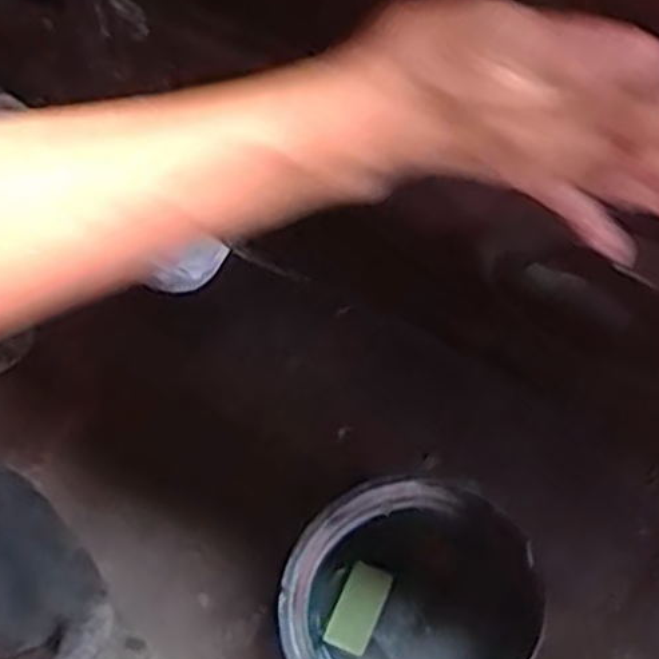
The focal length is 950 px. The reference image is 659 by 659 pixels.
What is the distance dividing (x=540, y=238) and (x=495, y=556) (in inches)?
16.26

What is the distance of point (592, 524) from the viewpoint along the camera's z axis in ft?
3.79

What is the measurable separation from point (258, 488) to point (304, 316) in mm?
239

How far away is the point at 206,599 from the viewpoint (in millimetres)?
1145

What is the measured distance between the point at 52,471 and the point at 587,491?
0.66 metres

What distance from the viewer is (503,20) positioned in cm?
39.0

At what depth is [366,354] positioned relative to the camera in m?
1.28

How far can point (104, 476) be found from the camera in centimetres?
119.4

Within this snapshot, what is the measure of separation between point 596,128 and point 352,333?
0.89 meters

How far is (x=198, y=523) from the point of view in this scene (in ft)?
3.94

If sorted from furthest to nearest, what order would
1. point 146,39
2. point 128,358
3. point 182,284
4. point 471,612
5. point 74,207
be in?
point 128,358 > point 182,284 > point 471,612 > point 146,39 > point 74,207

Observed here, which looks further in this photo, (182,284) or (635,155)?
(182,284)

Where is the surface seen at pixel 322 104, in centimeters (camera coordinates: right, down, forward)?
(-0.2, -9.4, 40.4)

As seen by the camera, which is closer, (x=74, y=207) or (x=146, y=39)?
(x=74, y=207)

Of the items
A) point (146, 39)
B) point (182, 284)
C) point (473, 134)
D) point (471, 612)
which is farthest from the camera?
point (182, 284)

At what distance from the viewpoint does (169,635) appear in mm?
1102

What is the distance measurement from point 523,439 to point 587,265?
1.752ft

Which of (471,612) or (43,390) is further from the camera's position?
(43,390)

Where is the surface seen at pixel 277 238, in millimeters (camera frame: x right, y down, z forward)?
(-50, -89, 944)

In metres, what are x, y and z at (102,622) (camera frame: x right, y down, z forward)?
(-0.252, 0.327, 1.073)

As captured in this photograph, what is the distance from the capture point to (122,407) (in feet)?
4.12

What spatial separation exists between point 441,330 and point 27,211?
0.60 m

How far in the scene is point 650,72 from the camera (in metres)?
0.38
